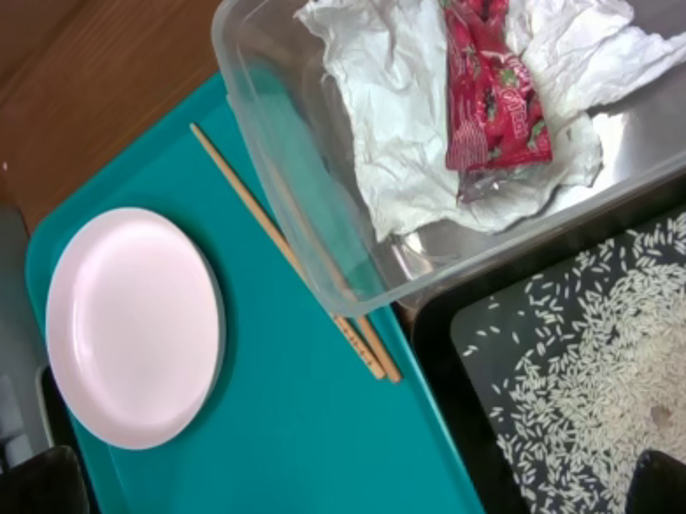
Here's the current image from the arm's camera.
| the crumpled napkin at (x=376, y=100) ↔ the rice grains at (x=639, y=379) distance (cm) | 22.0 |
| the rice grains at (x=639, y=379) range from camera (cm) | 29.5 |
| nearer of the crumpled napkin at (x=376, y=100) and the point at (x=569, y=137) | point at (x=569, y=137) |
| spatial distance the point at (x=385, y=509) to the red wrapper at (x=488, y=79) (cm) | 26.7 |
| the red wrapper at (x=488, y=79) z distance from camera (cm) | 29.7 |
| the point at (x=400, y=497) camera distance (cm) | 35.6 |
